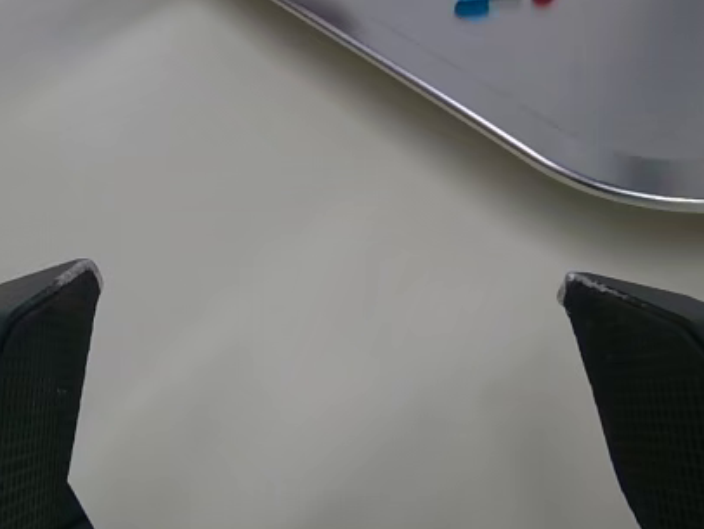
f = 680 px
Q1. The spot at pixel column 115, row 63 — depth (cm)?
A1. 24.2

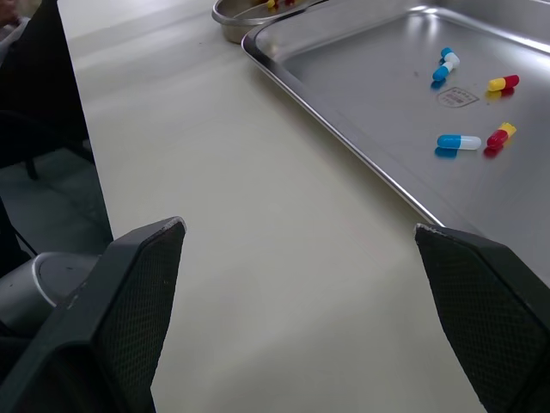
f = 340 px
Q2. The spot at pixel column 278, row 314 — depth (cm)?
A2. 13.9

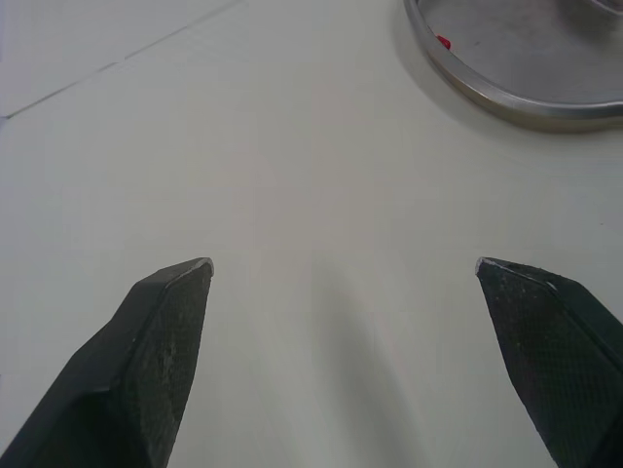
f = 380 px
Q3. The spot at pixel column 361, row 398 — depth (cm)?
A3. 16.2

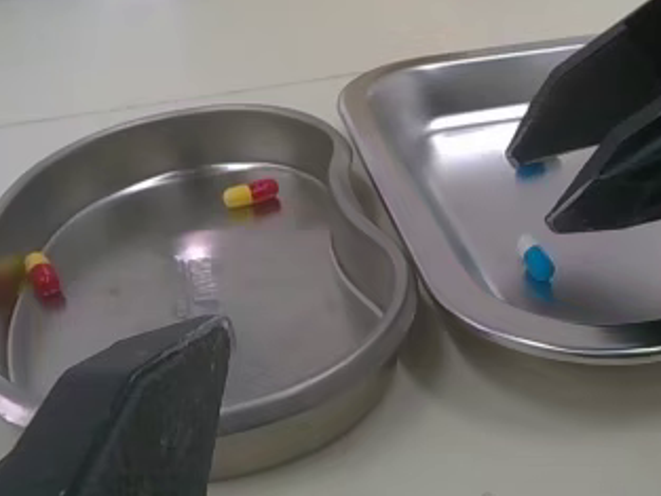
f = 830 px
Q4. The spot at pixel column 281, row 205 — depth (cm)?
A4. 29.6

